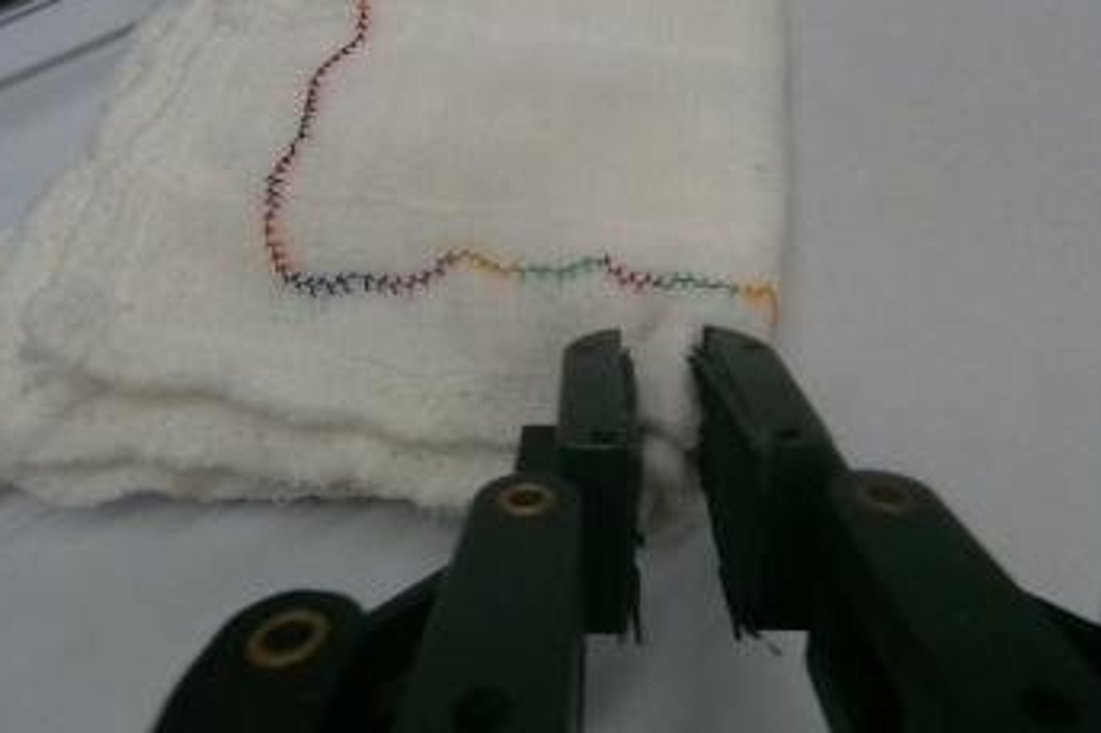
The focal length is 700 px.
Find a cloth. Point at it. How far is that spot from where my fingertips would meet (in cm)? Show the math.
Where the fingertips would meet: at (649, 395), depth ≈ 11.4 cm
Cloth: at (436, 164), depth ≈ 11.0 cm
Forward = object depth - fingertip depth = 11.0 - 11.4 = -0.4 cm
Right of the fingertips ≈ -3.4 cm
Down from the fingertips ≈ -3.7 cm
Straight-line distance = √(forward² + right² + down²) = √((-0.4)² + (-3.4)² + (-3.7)²) = 5.0 cm
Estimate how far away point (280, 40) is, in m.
0.13
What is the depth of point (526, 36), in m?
0.14
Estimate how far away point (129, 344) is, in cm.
9.2
